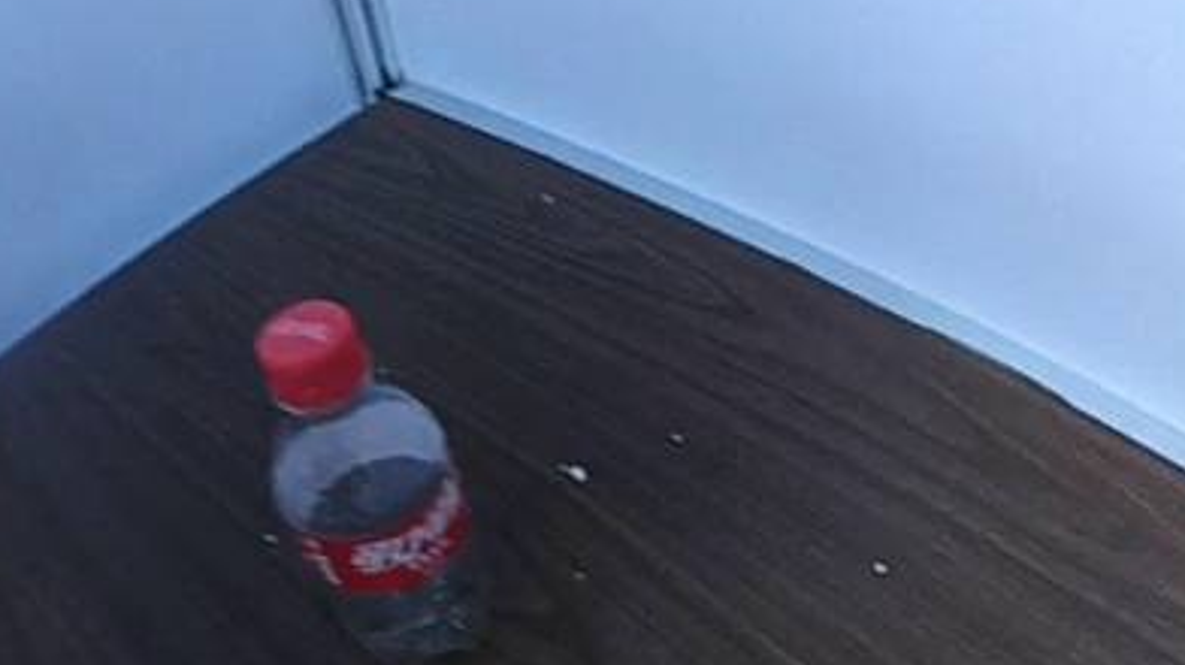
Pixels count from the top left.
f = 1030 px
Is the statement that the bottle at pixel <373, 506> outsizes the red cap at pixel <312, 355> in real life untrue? no
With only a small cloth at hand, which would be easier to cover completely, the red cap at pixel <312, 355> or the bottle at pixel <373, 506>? the red cap
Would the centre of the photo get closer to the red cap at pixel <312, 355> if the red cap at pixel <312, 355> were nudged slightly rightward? yes
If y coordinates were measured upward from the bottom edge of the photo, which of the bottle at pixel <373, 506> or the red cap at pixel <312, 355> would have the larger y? the red cap
